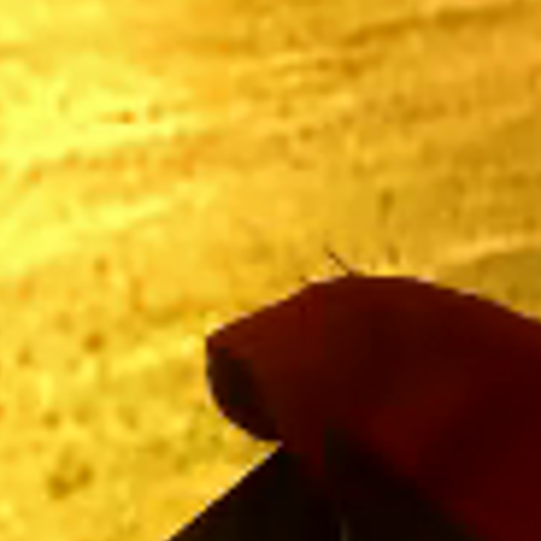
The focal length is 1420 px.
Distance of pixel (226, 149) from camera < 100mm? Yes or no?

no

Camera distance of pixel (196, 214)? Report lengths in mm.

164mm

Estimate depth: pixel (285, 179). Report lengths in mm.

169mm

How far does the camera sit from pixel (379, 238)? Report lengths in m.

0.176m

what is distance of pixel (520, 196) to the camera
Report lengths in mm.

188mm

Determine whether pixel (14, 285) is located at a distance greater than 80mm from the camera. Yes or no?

yes

